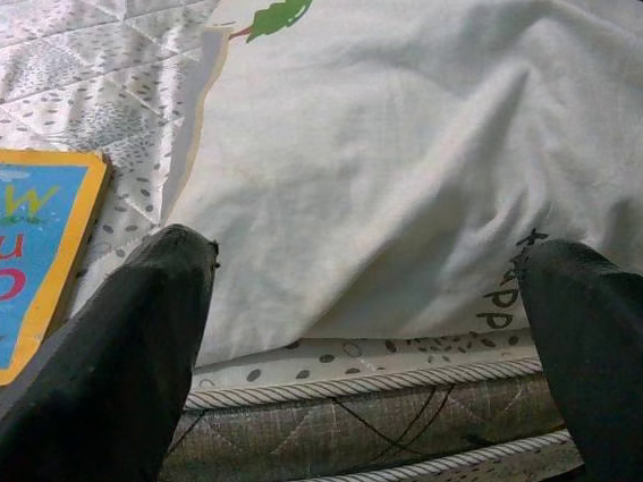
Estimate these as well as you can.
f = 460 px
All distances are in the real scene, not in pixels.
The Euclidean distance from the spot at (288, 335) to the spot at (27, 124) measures 12 in.
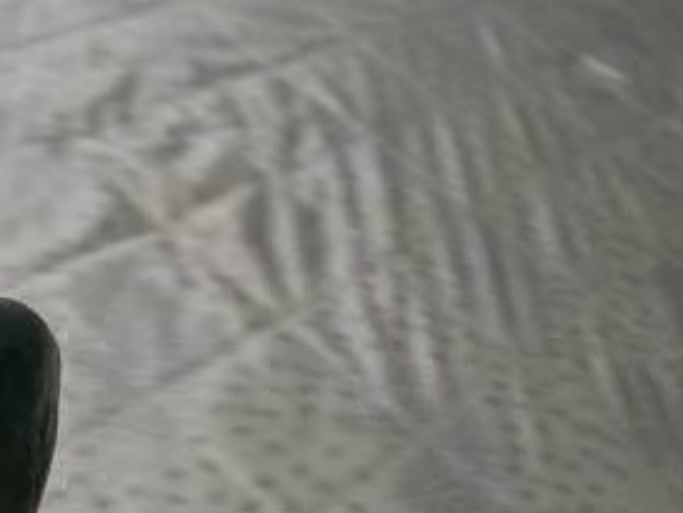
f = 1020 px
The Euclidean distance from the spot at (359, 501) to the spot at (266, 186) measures 9 in.
